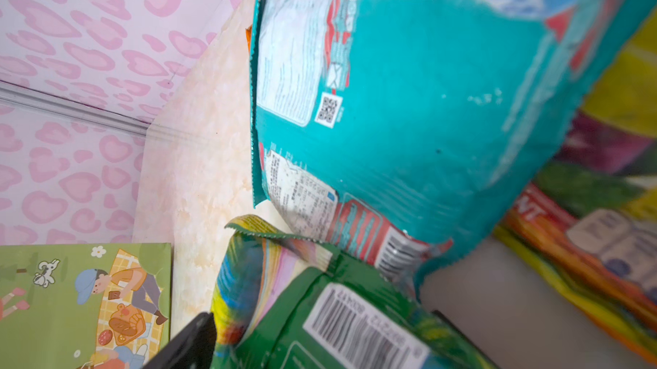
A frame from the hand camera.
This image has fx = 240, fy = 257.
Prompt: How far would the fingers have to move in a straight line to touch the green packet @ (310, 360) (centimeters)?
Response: 2.1 cm.

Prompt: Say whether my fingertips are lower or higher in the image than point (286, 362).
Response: Higher.

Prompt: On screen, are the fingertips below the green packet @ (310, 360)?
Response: No.

